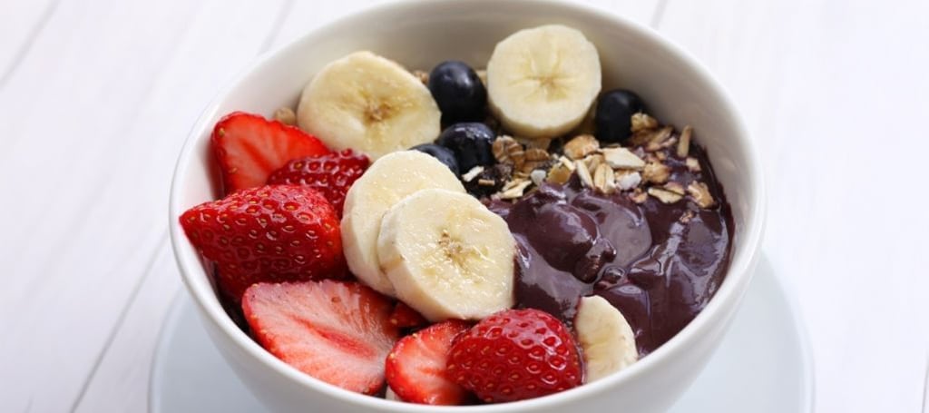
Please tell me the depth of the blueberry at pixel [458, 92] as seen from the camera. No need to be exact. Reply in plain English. Seen from the camera, the blueberry at pixel [458, 92] lies at a depth of 16 inches.
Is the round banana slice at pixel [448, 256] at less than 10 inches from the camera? No
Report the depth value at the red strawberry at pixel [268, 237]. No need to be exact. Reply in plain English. The distance from the camera to the red strawberry at pixel [268, 237] is 14 inches.
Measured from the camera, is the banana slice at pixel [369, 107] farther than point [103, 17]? No
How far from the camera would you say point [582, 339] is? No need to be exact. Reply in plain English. Relative to the camera, point [582, 339] sits at a depth of 14 inches.
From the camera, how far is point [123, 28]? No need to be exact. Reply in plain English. In this image, the depth of point [123, 28] is roughly 20 inches.
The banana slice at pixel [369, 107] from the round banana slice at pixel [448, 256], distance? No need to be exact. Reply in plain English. Taking depth into account, the banana slice at pixel [369, 107] and the round banana slice at pixel [448, 256] are 2 inches apart.
